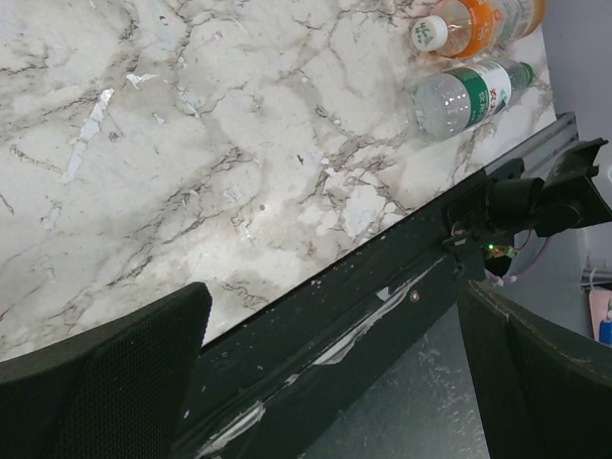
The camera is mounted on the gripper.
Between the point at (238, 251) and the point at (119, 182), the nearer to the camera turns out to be the point at (119, 182).
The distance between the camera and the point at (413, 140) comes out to 445 mm.
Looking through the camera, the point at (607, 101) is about 647 mm away.
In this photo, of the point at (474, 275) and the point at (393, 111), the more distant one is the point at (474, 275).
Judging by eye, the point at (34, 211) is 251 mm from the camera.
